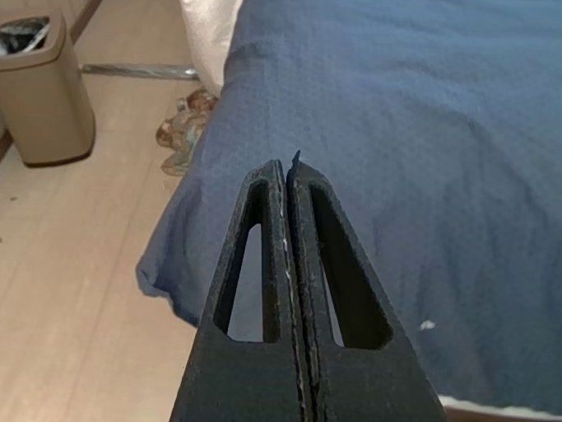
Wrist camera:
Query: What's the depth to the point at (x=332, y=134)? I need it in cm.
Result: I'd say 37.1 centimetres.
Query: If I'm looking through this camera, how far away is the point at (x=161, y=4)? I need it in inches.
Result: 55.9 inches.
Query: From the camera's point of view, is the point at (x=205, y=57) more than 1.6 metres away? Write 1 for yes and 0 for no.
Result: 0
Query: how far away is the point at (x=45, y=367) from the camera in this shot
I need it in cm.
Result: Around 74.3 centimetres.
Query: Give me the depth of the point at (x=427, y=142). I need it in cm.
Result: 36.8 centimetres.
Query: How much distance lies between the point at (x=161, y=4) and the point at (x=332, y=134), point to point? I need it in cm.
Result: Estimated: 121.9 centimetres.
